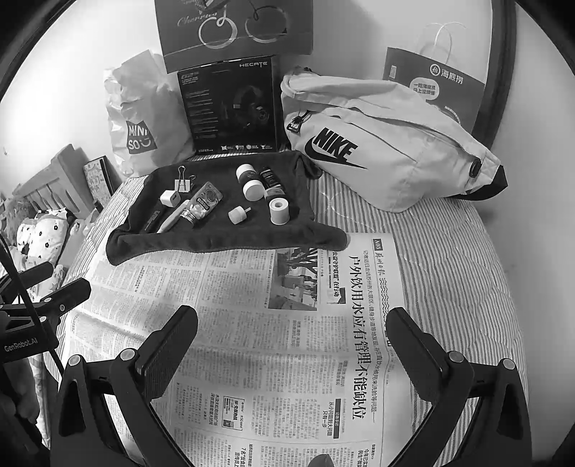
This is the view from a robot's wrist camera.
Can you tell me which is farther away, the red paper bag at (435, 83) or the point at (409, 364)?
The red paper bag at (435, 83)

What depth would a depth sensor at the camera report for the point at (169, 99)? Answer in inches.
Around 14.3 in

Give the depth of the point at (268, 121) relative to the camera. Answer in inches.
Around 16.9 in

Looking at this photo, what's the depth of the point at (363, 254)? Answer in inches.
Around 12.0 in

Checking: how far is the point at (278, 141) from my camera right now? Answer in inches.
Around 19.1 in

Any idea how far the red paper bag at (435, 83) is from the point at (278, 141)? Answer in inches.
Around 15.3 in

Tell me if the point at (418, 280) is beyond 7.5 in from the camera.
Yes

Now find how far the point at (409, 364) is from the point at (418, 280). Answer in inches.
Around 9.7 in

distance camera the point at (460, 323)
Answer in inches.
Around 9.3 in

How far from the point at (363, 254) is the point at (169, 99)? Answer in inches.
Around 20.3 in

